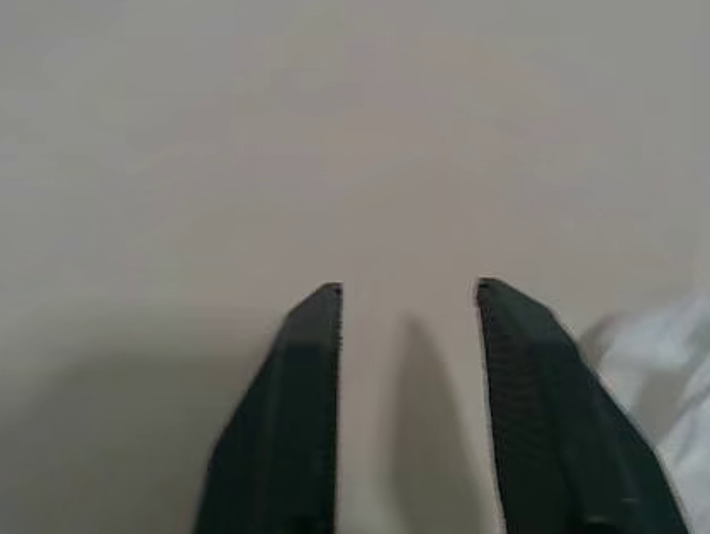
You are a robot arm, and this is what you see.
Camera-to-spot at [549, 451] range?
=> 0.071 metres
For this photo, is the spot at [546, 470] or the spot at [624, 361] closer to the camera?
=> The spot at [546, 470]
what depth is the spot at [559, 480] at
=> 0.068 metres
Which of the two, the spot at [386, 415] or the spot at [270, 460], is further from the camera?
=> The spot at [386, 415]
